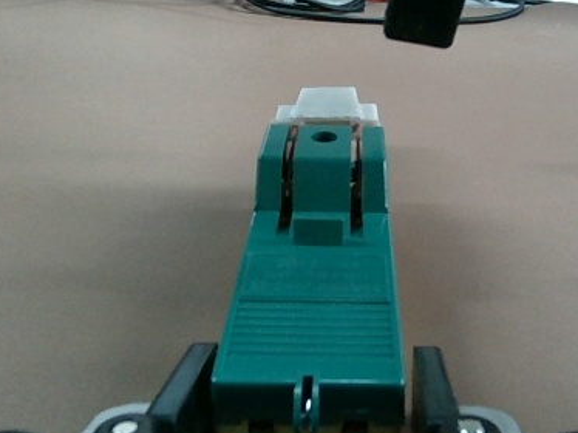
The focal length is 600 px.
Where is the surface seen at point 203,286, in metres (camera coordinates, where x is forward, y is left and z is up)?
(0.211, 0.029, -0.024)

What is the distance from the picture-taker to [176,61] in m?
0.425

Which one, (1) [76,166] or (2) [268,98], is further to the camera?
(2) [268,98]

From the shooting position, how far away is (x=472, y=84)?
38.2cm

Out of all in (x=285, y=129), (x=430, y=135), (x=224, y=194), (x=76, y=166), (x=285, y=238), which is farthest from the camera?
(x=430, y=135)

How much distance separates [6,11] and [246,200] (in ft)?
1.329

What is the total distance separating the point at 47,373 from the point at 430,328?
0.371ft

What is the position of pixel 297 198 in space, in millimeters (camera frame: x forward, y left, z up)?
(187, -3, 6)

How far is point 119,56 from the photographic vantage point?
0.436 m

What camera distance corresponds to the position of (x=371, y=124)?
0.211 m

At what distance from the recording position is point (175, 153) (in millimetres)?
300

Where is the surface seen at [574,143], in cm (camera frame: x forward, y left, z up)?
(30.2, -15.2, 3.9)

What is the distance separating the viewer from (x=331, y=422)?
5.41 inches

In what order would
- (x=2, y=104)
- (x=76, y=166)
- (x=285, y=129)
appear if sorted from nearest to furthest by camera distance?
(x=285, y=129) < (x=76, y=166) < (x=2, y=104)

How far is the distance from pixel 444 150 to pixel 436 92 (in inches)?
3.46

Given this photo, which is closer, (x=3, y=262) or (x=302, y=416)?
(x=302, y=416)

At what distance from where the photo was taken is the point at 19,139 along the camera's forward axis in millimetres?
317

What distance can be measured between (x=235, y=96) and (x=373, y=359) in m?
0.255

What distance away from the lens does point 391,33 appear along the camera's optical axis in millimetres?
181

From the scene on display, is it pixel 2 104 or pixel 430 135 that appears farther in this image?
pixel 2 104

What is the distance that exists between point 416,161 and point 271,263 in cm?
14.2

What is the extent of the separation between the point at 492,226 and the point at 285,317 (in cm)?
12.2

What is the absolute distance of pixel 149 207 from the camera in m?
0.257
